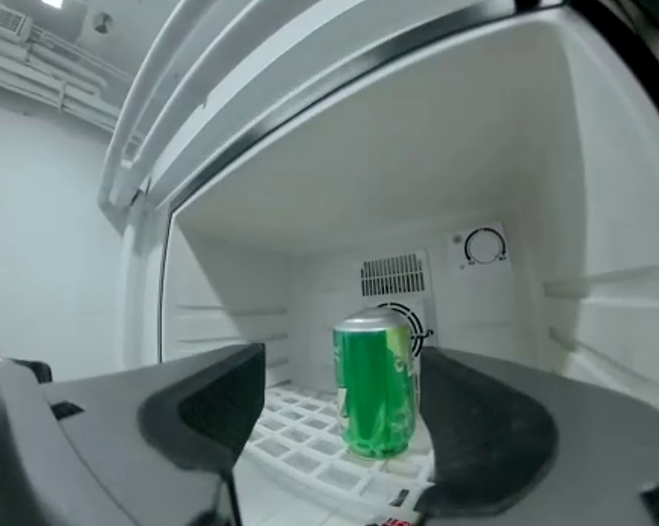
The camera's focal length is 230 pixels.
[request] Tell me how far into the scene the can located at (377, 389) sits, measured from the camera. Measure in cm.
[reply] 15.9 cm
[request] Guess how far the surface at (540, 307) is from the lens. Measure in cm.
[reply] 17.8 cm
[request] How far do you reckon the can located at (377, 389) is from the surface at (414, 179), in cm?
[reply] 16.6 cm
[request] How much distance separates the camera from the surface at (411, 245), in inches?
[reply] 11.1 in
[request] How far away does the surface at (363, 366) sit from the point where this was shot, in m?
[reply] 0.165 m
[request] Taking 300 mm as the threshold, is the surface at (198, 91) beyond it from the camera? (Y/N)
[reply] Y
